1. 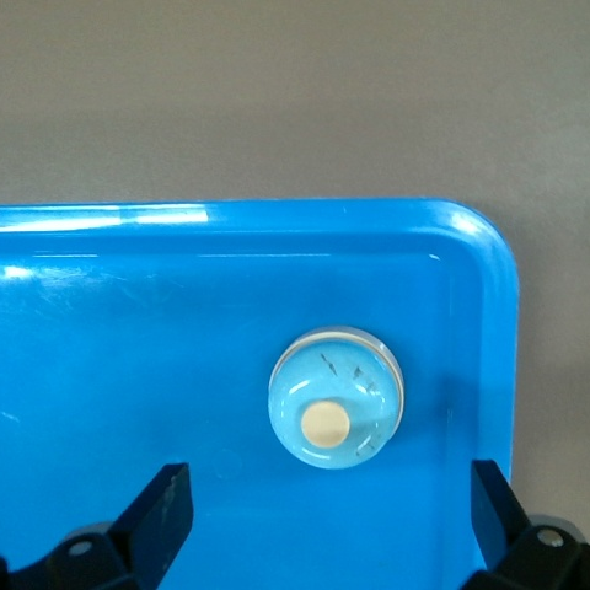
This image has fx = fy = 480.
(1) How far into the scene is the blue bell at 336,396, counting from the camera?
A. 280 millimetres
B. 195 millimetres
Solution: B
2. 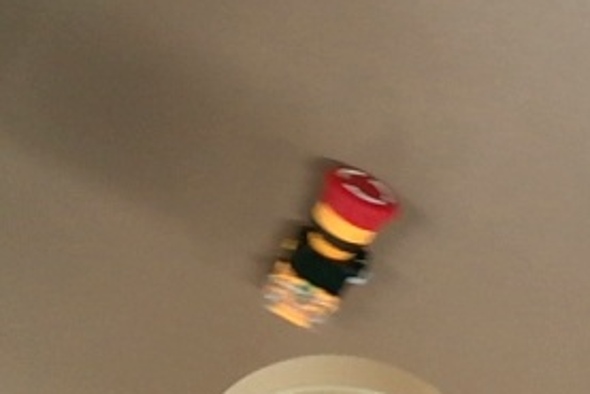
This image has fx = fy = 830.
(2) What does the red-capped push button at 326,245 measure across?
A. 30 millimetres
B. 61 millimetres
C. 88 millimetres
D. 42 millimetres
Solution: D
